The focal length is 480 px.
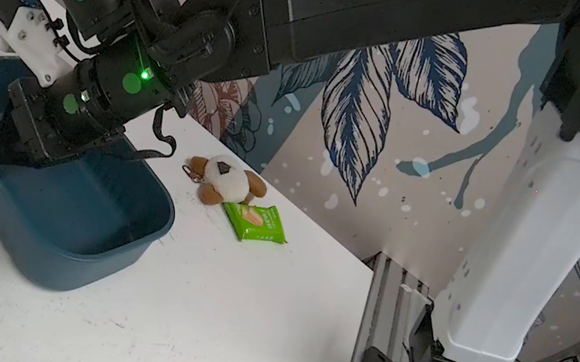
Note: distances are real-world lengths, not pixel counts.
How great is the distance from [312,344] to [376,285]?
198 mm

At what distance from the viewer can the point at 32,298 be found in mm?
373

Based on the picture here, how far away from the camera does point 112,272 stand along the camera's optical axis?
1.427 feet

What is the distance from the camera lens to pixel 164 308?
46.3 centimetres

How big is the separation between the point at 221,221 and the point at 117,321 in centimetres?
22.5

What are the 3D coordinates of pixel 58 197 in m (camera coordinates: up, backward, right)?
(-0.013, -0.468, -0.239)

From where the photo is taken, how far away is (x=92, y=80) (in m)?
0.372

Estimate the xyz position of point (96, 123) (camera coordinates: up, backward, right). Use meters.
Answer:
(0.045, -0.383, -0.159)

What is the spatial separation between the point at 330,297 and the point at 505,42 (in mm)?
337

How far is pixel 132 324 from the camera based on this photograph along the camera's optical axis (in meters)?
0.425

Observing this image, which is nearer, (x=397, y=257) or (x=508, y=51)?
(x=508, y=51)

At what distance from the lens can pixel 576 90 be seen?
13.32 inches

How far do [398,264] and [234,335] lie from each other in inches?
15.26

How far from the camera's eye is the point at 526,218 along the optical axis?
0.382m

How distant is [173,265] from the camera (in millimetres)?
511

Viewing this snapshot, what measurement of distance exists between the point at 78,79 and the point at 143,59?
0.064 meters

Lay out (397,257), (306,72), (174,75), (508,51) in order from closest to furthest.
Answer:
1. (174,75)
2. (508,51)
3. (306,72)
4. (397,257)

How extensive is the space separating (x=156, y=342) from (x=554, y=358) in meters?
0.640

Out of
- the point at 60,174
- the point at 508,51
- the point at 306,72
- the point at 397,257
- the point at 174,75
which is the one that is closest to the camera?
the point at 174,75

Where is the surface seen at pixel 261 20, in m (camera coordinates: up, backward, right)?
(0.094, -0.333, -0.022)

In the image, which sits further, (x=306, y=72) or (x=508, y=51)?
(x=306, y=72)

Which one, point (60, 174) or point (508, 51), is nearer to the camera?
point (60, 174)

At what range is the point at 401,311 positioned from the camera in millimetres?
733
